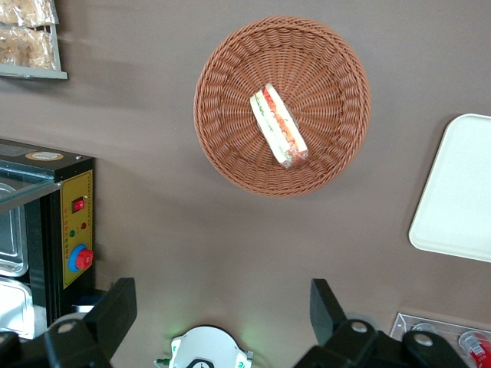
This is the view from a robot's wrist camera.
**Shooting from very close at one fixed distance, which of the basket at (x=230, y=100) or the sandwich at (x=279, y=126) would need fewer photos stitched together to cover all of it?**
the sandwich

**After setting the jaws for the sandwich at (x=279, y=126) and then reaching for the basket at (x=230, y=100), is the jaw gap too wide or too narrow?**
too narrow

